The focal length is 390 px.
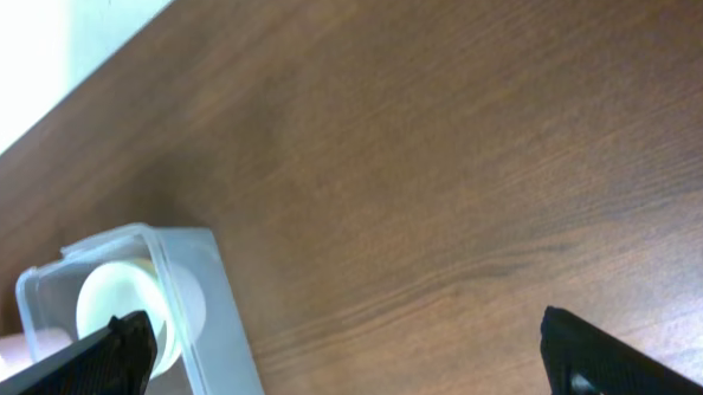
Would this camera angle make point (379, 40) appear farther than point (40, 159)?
No

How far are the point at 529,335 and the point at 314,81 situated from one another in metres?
0.30

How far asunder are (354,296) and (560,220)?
189mm

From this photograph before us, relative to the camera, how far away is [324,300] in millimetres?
377

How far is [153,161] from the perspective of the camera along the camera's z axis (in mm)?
442

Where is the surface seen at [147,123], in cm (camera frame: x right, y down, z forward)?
(-24.2, -8.8, 44.4)

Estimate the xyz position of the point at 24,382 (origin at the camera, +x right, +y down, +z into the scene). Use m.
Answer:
(-0.053, 0.030, 0.061)

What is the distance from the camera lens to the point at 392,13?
1.158 feet

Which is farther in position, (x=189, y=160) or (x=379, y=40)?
(x=189, y=160)

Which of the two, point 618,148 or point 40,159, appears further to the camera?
point 40,159

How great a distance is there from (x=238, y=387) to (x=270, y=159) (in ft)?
0.74

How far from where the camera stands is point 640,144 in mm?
296

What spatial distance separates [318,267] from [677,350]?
11.39 inches

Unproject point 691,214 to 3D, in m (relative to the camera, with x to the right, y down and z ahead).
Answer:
(0.249, 0.012, 0.287)

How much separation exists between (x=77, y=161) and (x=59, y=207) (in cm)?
6.9

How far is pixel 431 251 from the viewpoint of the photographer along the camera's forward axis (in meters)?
0.34

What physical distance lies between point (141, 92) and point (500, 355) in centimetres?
47.2

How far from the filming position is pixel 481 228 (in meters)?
0.33

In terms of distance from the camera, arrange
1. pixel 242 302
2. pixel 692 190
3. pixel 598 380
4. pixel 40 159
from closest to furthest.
pixel 598 380, pixel 692 190, pixel 242 302, pixel 40 159

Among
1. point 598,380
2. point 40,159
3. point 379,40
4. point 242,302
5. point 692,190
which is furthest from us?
point 40,159

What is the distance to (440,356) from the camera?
0.34 m

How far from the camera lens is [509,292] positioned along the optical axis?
0.33 metres

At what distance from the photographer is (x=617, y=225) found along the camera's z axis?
0.30 meters
